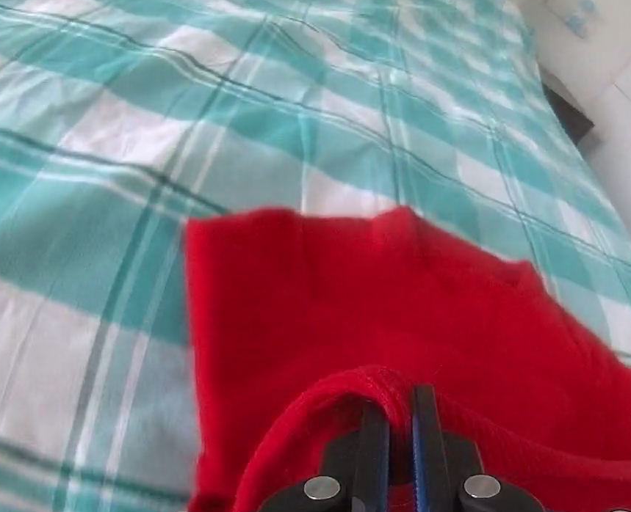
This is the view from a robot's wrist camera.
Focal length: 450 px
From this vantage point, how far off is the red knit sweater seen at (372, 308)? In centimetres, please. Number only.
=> 28.7
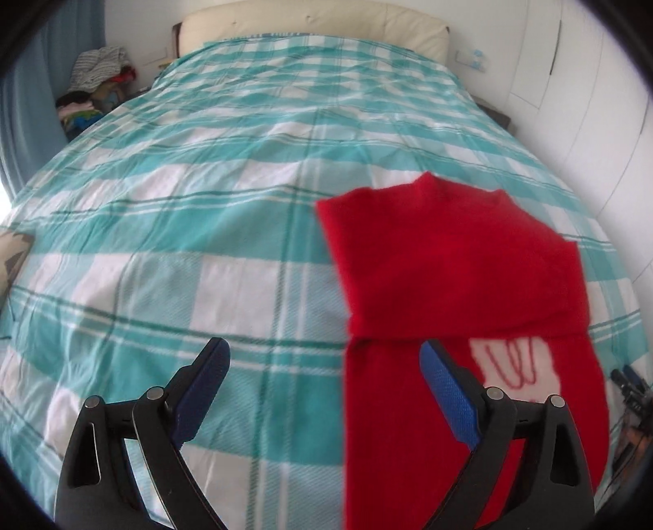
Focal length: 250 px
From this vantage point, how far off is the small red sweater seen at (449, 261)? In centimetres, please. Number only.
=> 23.8
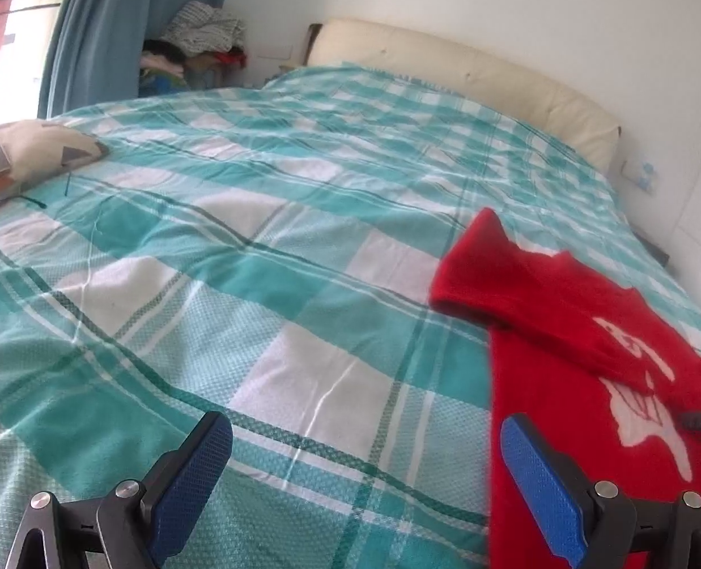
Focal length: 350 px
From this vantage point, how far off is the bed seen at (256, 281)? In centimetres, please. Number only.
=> 25.1
